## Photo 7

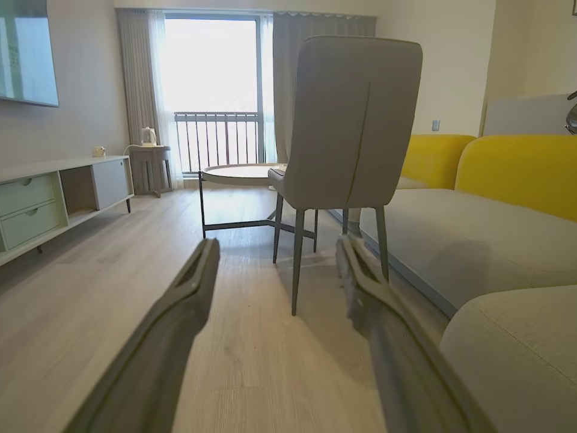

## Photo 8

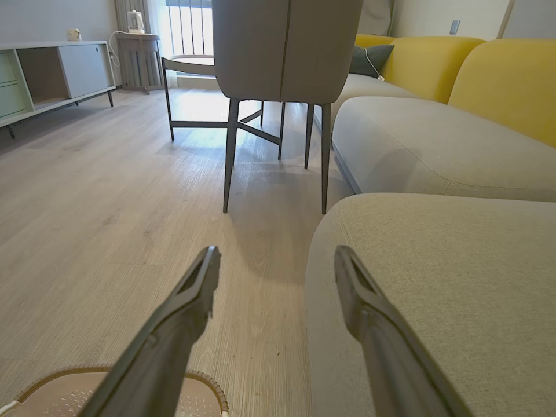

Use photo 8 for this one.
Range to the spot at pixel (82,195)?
It's 1.18 metres away.
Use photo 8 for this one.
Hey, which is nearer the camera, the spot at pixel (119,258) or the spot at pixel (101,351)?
Looks like the spot at pixel (101,351).
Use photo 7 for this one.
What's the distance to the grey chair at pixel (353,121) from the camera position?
It's roughly 0.91 metres from the lens.
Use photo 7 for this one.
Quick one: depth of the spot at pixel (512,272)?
0.79 metres from the camera.
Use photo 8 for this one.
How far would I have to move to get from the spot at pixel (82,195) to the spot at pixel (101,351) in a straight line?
0.82 metres
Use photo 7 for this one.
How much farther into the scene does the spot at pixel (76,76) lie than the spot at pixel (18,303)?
The gap is 1.32 metres.
